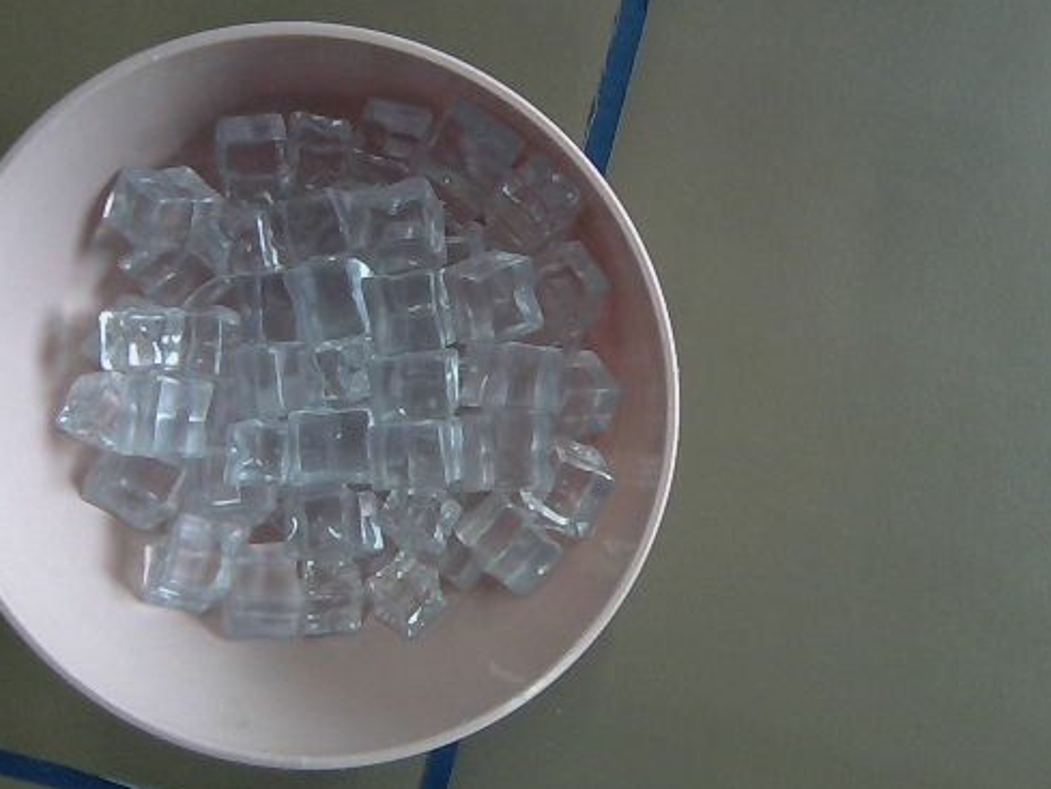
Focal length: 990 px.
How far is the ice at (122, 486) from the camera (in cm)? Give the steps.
Real size ≈ 3.1 cm
Edges: (86, 474), (178, 504)
Size in pixels = √((178 - 86)² + (504 - 474)²) = 97 px
Distance = focal length × real size / size in pixels = 990 × 3.1 / 97 = 31.6 cm
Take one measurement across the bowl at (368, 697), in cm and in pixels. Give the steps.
Real size ≈ 20.5 cm
Edges: (303, 22), (303, 768)
Size in pixels = 768 - 22 = 746 px
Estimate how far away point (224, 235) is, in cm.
30.3
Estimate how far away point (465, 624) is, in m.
0.32
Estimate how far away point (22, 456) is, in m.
0.29
